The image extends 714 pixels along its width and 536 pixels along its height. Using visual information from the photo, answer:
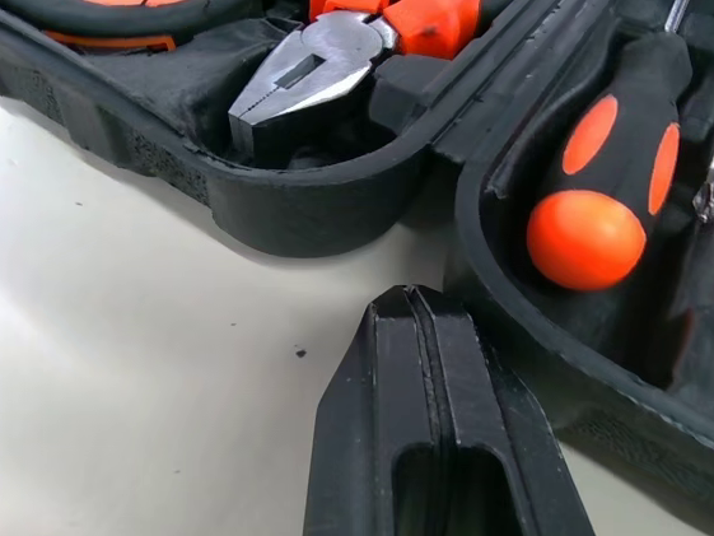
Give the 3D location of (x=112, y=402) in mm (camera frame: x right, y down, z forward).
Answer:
(-45, 25, 92)

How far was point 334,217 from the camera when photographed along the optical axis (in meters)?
0.097

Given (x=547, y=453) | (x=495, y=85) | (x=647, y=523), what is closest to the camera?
(x=547, y=453)

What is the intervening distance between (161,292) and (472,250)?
65mm

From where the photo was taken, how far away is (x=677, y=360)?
0.077 metres

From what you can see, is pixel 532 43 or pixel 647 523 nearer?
pixel 647 523

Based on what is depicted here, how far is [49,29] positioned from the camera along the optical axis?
115mm

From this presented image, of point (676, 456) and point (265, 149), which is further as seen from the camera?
point (265, 149)

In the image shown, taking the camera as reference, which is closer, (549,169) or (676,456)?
(676,456)

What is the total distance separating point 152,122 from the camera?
0.098m

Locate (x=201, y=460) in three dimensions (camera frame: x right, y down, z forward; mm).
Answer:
(-27, 34, 87)

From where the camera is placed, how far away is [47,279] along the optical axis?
106mm

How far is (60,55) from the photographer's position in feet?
0.344

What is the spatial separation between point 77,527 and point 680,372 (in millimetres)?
99

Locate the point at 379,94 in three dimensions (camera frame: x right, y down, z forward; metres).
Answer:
(0.005, -0.036, 0.105)

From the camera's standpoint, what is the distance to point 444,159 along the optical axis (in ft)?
0.307

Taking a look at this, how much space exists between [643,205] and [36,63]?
0.124 meters

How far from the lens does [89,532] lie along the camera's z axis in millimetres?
80

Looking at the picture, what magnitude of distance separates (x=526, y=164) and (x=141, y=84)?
0.080 m

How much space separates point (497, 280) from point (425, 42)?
0.071 metres

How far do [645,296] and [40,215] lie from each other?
13.1cm

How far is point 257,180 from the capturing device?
0.088 meters

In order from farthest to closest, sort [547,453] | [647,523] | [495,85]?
[495,85] > [647,523] > [547,453]
